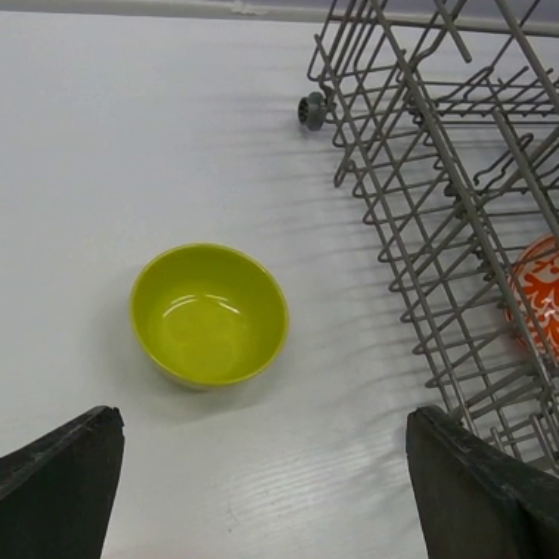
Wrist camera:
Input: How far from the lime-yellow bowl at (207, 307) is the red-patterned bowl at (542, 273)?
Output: 306 millimetres
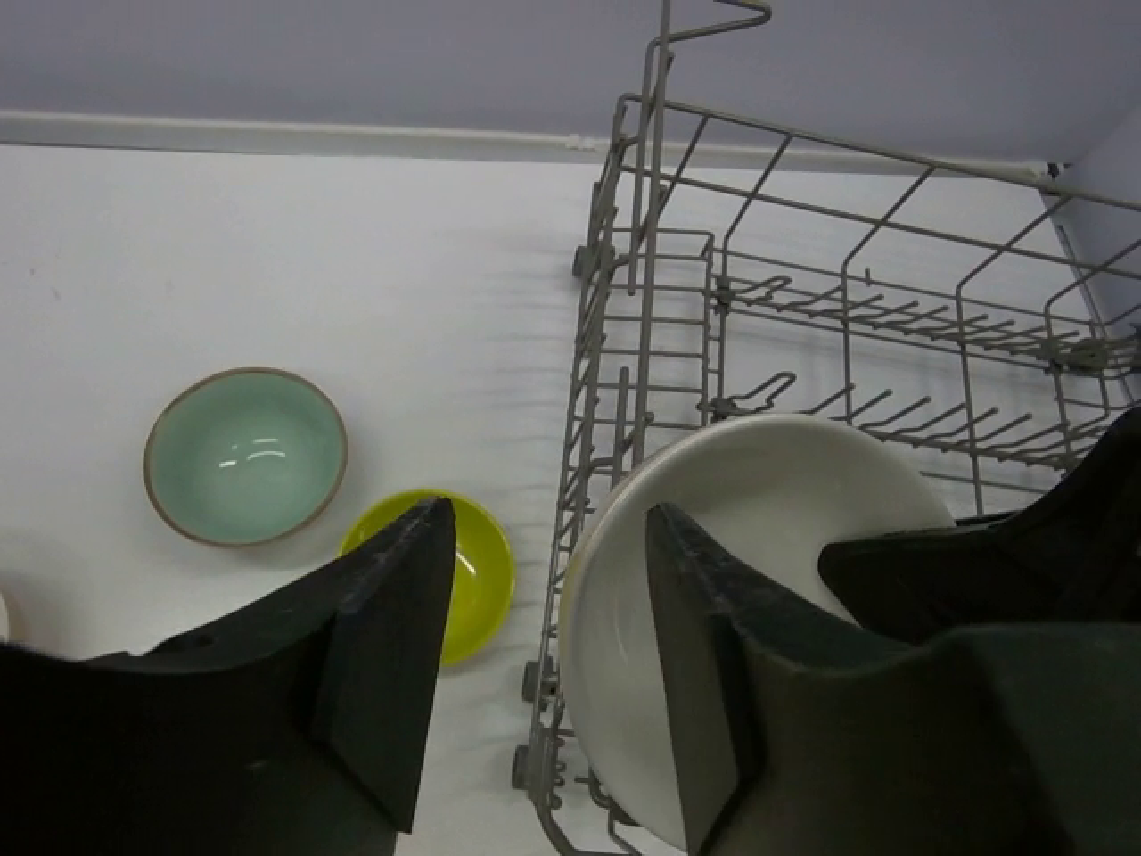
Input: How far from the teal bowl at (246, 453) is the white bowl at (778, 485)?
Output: 391 millimetres
